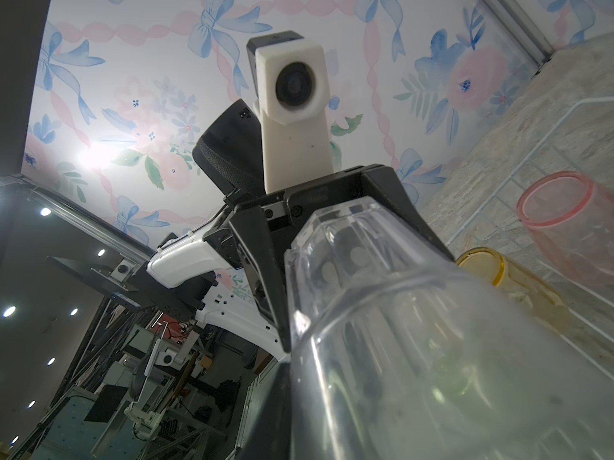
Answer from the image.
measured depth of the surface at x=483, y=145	22.9in
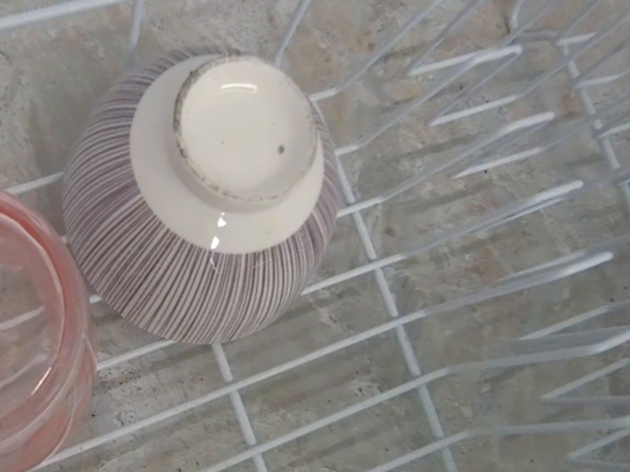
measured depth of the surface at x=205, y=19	12.2in
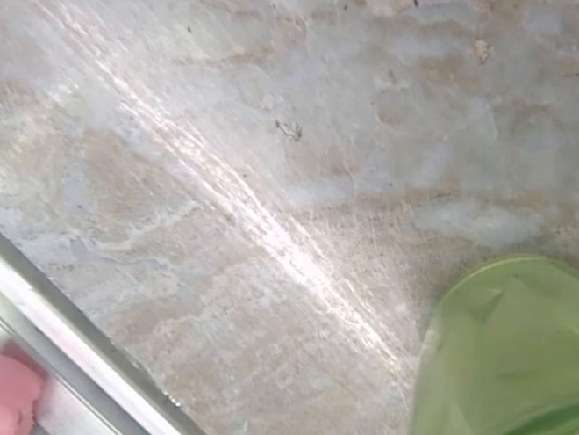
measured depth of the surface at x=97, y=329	8.4in
